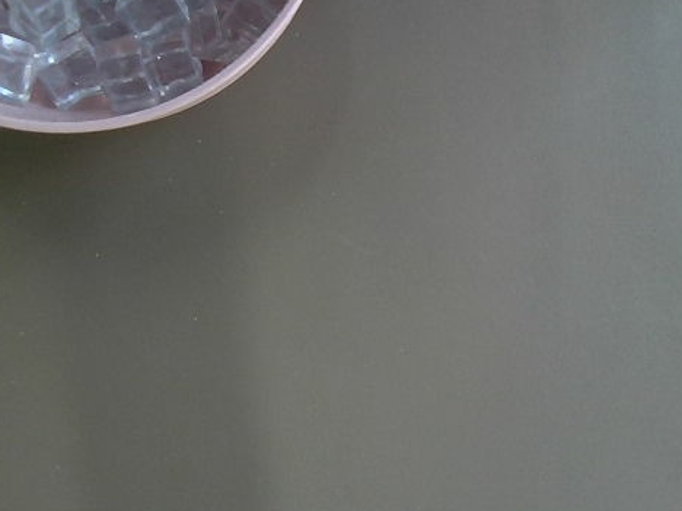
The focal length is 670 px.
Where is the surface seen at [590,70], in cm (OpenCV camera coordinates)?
(12.5, -9.2, 33.1)

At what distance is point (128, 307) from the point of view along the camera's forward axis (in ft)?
1.109

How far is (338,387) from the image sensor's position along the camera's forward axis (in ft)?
1.116

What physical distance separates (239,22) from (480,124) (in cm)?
13.1

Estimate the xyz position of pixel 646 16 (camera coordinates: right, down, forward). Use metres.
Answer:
(0.152, -0.119, 0.330)

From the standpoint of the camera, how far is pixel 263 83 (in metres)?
0.331

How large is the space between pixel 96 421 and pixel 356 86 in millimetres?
211

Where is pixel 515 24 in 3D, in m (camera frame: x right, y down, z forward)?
(0.086, -0.115, 0.330)

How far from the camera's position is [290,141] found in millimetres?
333

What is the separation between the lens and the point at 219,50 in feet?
0.896

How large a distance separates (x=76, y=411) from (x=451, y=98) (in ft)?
0.798

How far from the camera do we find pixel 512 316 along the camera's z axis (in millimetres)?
338

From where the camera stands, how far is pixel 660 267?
33.7cm

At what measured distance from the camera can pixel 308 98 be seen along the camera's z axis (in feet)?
1.089

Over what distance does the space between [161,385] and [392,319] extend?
0.120 m

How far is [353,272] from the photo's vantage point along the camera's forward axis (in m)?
0.337

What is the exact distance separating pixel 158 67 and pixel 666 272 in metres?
0.262

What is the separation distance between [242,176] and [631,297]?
0.204 m
